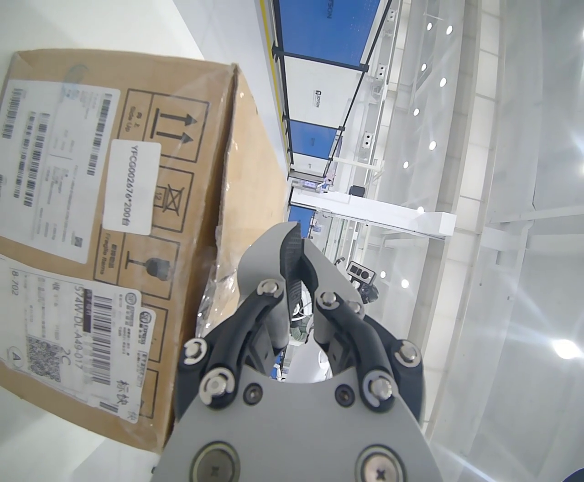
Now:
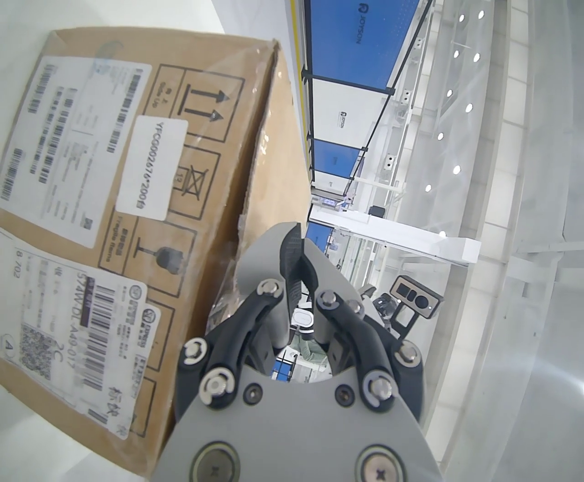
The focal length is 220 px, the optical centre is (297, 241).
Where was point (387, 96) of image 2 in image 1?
[361, 72]
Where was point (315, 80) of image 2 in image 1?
[286, 58]
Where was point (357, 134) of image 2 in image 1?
[333, 113]
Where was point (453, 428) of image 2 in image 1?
[438, 389]
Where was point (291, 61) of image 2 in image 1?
[261, 39]
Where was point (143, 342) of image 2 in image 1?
[143, 339]
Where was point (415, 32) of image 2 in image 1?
[388, 3]
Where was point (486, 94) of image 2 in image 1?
[459, 68]
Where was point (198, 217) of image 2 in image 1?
[179, 230]
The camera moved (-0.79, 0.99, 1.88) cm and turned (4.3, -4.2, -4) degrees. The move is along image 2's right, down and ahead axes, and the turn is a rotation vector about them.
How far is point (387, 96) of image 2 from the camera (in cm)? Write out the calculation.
In image 1: (361, 72)
Lens distortion: too large to triangulate
Depth by eye ≈ 257.2 cm
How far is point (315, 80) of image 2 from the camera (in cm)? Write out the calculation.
In image 1: (286, 58)
Lens distortion: too large to triangulate
Depth by eye ≈ 266.6 cm
